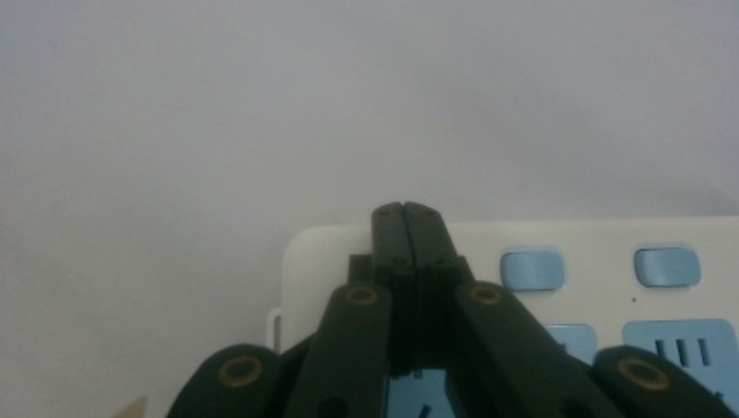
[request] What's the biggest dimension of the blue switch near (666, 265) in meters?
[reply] 0.019 meters
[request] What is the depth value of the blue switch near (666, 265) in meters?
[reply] 0.113 meters
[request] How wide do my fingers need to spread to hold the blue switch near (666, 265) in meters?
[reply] 0.011 meters
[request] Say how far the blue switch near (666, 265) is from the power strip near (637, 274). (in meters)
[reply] 0.009 meters
